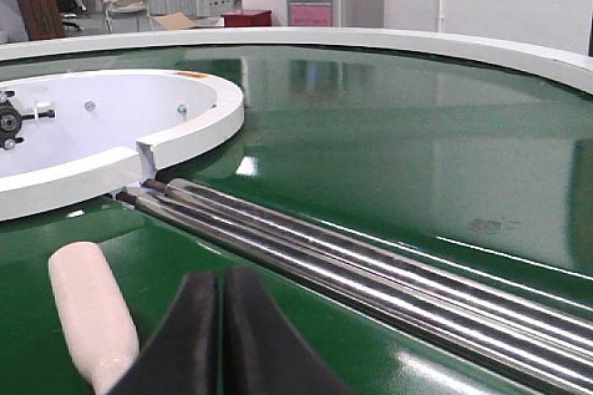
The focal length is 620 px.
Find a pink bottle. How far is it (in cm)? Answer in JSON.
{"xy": [92, 312], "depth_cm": 35.8}
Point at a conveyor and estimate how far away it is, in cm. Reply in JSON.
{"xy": [376, 157], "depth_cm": 73.2}
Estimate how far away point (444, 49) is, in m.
1.25
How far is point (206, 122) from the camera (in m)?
0.78
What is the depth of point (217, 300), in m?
0.11
